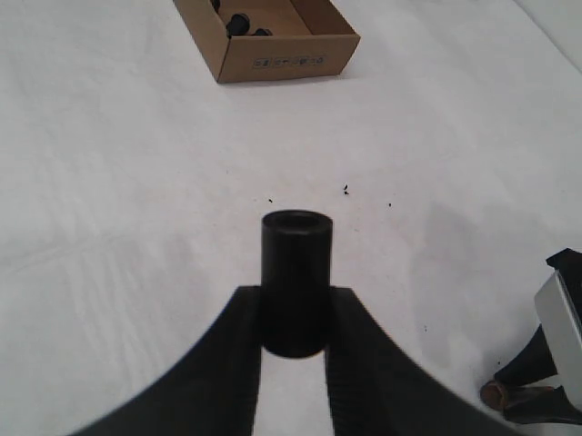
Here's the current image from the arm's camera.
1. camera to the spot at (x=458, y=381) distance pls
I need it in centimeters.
Maybe 32.5 cm.
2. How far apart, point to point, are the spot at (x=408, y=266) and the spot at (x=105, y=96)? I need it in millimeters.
275 mm
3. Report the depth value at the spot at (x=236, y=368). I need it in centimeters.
7.8 cm from the camera.
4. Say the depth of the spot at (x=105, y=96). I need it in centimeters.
It's 35.0 cm away.
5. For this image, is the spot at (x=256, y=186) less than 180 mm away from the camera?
No.
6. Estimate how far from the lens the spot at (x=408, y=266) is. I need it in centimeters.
Somewhere near 36.7 cm.
